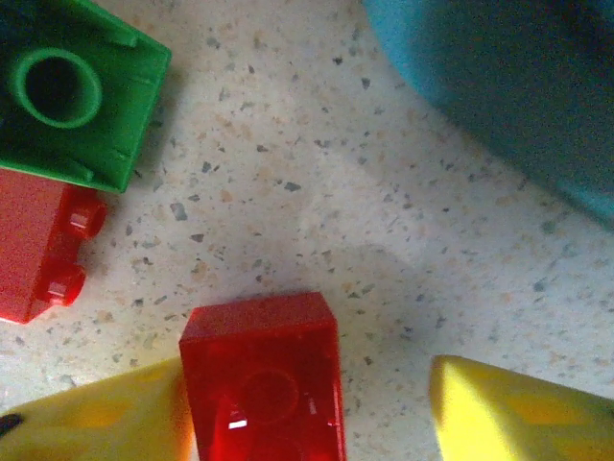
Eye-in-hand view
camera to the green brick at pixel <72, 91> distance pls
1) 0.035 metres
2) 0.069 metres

2)

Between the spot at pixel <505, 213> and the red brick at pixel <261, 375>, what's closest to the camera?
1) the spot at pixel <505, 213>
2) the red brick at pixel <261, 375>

2)

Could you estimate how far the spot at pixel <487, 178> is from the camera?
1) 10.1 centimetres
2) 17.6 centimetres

1)

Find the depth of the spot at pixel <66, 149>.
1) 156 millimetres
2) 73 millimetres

2)

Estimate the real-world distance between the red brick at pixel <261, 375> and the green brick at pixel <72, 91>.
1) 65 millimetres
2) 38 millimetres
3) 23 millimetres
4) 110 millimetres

1)

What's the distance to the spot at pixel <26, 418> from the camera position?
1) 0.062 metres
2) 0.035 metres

1)

